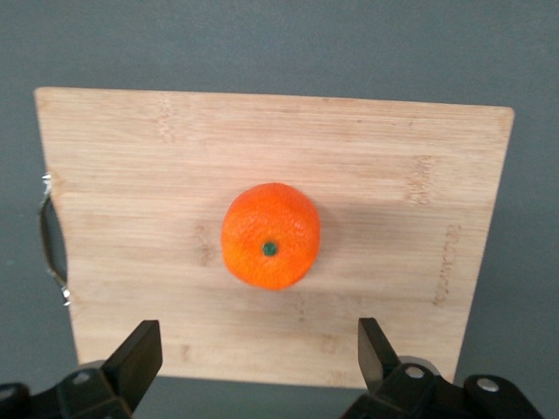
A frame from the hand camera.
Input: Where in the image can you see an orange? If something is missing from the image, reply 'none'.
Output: [270, 236]
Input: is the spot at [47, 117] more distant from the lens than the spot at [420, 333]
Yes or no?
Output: No
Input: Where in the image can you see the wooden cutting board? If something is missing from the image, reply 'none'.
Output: [393, 175]
